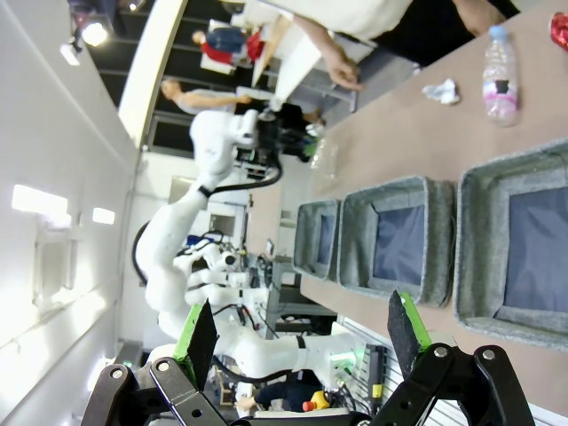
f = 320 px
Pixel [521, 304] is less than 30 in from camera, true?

yes

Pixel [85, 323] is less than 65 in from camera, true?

no

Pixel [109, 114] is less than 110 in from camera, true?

no

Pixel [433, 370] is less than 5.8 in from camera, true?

yes

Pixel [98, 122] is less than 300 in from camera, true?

yes

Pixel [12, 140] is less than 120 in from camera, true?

yes

